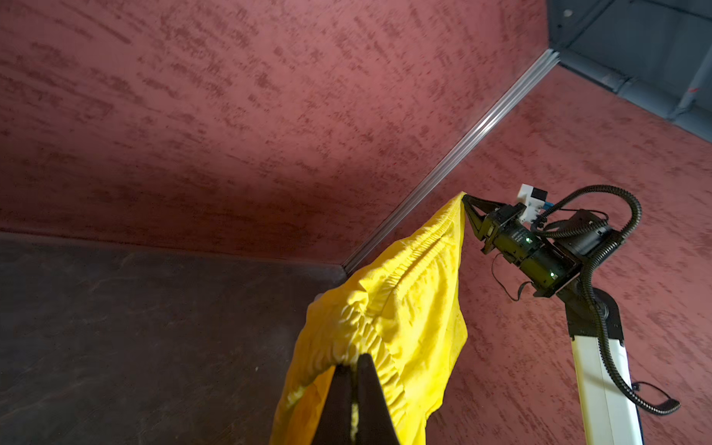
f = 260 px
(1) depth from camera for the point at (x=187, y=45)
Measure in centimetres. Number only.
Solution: 37.2
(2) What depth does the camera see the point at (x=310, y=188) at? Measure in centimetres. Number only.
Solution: 68.9
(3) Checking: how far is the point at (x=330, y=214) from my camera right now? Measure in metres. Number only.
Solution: 0.811
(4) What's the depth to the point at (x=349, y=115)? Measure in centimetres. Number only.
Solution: 57.8
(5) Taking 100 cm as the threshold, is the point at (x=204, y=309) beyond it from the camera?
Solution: no
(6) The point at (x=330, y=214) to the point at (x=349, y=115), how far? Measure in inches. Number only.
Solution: 12.4
